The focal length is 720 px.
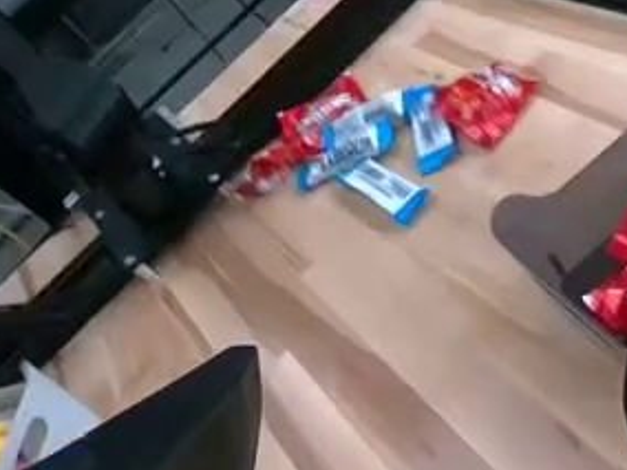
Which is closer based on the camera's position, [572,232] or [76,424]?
[572,232]

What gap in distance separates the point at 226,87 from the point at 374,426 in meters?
0.493

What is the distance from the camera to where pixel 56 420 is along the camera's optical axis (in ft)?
1.776

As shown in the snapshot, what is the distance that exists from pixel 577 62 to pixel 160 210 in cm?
38.7

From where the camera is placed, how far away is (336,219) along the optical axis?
1.899ft

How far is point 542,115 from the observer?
0.518 meters

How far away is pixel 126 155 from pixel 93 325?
160 mm

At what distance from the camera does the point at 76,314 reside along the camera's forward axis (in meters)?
0.683

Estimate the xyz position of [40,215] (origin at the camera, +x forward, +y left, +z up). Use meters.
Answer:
(1.122, 0.405, 0.029)

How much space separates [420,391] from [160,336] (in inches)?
10.44

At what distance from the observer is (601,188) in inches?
15.73

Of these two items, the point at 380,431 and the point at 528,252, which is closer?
the point at 528,252

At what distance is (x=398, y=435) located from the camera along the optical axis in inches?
16.81

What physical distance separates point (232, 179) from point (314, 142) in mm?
90

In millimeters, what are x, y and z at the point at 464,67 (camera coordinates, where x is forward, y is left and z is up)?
(603, -130, 142)

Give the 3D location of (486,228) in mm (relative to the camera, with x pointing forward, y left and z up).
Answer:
(484, -120, 4)

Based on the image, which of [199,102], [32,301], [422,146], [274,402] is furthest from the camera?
[199,102]

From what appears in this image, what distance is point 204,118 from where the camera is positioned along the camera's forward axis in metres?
0.808

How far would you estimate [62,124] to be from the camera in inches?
23.12

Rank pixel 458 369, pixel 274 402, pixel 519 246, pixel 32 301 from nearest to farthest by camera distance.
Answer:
pixel 519 246 < pixel 458 369 < pixel 274 402 < pixel 32 301

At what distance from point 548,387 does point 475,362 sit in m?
0.050

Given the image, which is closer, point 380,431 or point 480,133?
point 380,431

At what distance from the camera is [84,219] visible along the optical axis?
0.809m
